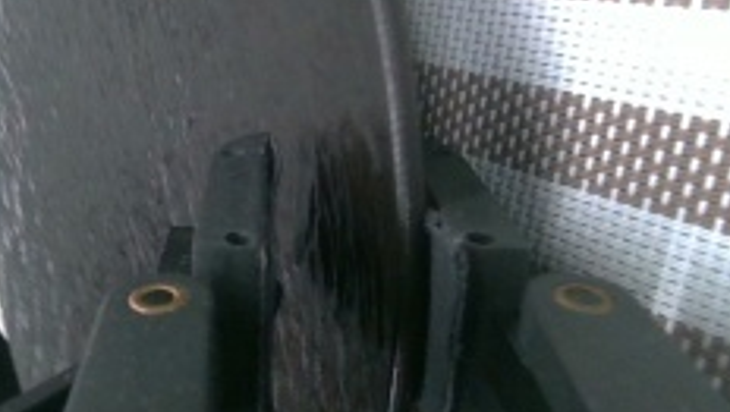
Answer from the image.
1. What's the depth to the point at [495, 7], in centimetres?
around 9.1 cm
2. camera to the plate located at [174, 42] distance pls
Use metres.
around 0.133 m
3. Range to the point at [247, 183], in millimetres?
around 88 mm
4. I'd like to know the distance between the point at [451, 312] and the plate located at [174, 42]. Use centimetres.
around 8.8 cm
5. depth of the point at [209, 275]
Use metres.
around 0.075 m
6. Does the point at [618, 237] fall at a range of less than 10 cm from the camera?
yes
